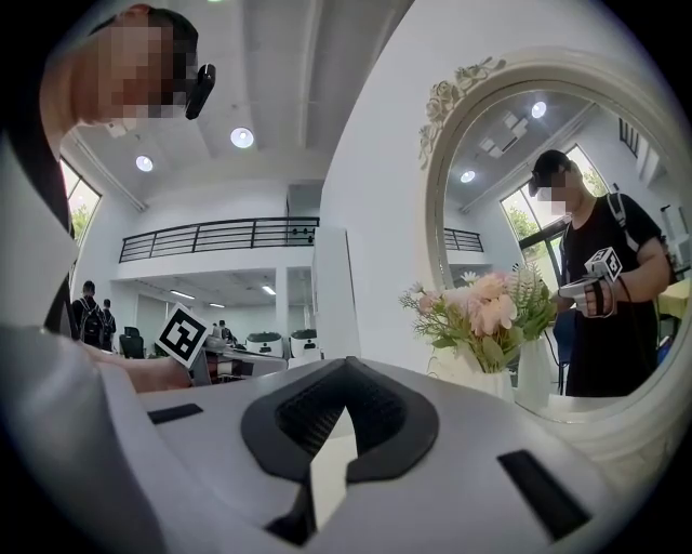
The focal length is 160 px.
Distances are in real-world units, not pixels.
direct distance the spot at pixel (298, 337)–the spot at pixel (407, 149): 7.6ft
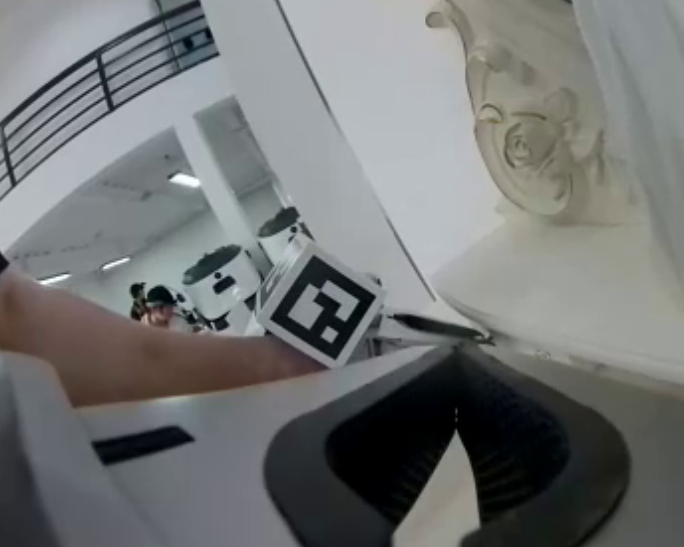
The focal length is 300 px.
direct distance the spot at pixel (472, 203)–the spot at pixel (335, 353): 1.1ft
